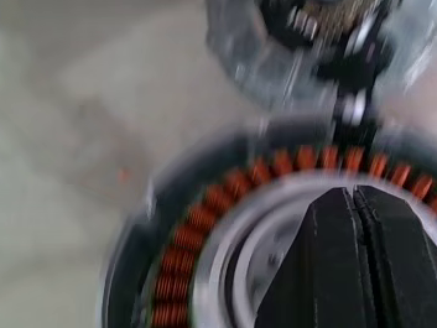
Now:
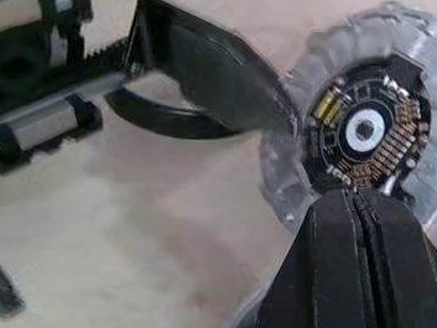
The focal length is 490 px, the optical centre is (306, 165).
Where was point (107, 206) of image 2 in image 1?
[0, 52]
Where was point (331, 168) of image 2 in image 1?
[294, 11]
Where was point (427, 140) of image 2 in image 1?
out of view
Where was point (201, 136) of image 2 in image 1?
out of view
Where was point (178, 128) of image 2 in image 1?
out of view
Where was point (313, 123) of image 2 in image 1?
out of view
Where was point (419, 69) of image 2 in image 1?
out of view
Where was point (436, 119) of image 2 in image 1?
out of view
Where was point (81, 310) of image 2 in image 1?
out of view
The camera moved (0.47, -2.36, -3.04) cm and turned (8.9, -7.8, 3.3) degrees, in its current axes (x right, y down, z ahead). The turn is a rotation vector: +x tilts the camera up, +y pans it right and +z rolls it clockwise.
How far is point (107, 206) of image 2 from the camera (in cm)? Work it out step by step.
In image 1: (0, 52)
Lens distortion: too large to triangulate
Estimated depth ~ 20.7 cm
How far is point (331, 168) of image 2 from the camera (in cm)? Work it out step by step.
In image 1: (294, 11)
Lens distortion: small
Corrected for the turn = (294, 11) rotated by (-8.9, 7.8, -3.3) degrees = (354, 90)
Disparity in y = 90 - 168 = -78 px
Pixels from centre = 90 - 165 = -75 px
Depth = (focal length * move down - pixels from centre * move ahead) / disparity = (490 * (-2.36) - (-75) * (-3.04)) / (-78) = (-1156.4 - 228) / (-78) = -1384.4 / (-78) = 17.7 cm
